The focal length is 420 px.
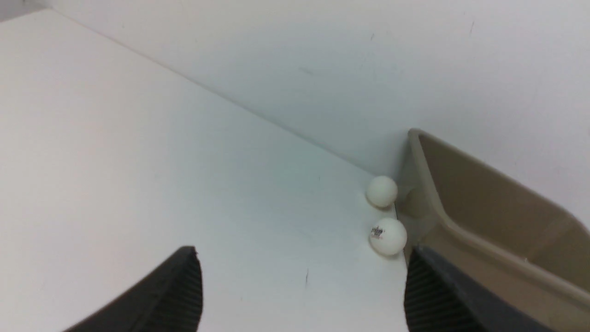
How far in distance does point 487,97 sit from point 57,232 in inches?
20.65

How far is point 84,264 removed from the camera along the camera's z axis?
28.9cm

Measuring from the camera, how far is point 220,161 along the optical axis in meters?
0.463

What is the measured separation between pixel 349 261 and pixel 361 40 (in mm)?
282

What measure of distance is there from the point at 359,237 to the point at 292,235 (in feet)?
0.326

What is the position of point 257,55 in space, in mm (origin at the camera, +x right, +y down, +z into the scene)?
(-53, -154, 556)

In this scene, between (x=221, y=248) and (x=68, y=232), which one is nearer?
(x=68, y=232)

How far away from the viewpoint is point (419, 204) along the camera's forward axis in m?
0.469

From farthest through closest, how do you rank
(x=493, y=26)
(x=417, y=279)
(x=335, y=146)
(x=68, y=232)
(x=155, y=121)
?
(x=335, y=146) > (x=493, y=26) > (x=155, y=121) > (x=68, y=232) > (x=417, y=279)

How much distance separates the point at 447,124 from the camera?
588mm

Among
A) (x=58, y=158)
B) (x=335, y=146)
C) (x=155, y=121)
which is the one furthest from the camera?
(x=335, y=146)

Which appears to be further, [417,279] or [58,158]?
[58,158]

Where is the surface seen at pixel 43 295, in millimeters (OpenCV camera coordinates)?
(-158, 78, 259)

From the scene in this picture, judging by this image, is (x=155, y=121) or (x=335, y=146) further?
(x=335, y=146)

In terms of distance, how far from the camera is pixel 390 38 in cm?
53.4

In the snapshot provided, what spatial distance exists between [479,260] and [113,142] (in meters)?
0.379

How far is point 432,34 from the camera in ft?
1.731

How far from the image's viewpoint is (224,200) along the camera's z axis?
0.416 meters

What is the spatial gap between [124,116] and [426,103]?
0.386m

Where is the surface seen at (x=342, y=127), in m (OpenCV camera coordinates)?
(0.066, -0.062, 0.602)

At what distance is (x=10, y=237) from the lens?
0.277 metres

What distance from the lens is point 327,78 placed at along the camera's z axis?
56.5 cm

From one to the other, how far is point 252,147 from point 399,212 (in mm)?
206
